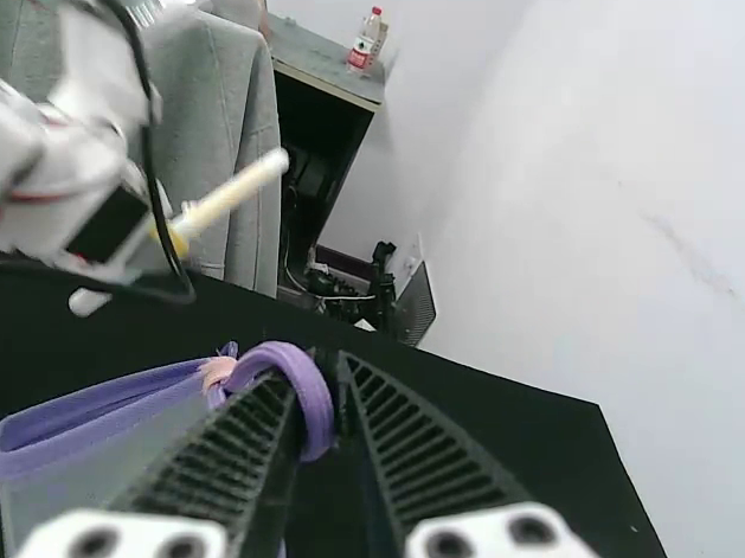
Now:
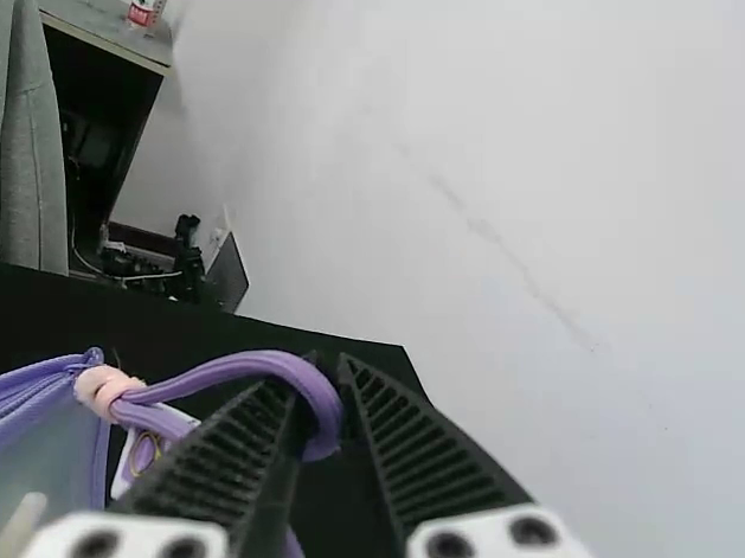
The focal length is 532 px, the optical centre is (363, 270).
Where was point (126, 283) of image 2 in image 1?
[325, 302]
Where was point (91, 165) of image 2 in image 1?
[307, 194]
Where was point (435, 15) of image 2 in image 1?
[664, 37]
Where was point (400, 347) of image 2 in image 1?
[595, 405]
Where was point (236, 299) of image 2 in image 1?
[422, 327]
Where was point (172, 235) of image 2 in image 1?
[369, 260]
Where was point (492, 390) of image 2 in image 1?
[711, 476]
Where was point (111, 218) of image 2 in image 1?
[319, 242]
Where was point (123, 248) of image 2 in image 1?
[327, 269]
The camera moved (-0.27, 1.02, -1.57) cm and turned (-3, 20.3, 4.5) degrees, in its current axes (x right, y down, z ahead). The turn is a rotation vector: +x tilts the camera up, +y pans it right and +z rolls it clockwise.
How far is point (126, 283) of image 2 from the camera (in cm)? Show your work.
In image 1: (325, 302)
Lens distortion: small
With the camera's turn undone = (325, 302) rotated by (3, -20.3, -4.5) degrees = (124, 287)
Shift in y = 287 - 283 = 4 px, too small to triangulate
Estimated depth ≈ 170.8 cm
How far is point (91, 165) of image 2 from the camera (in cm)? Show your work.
In image 1: (307, 194)
Lens distortion: small
With the camera's turn undone = (307, 194) rotated by (3, -20.3, -4.5) degrees = (90, 168)
Shift in y = 168 - 165 = 3 px, too small to triangulate
Estimated depth ≈ 185.0 cm
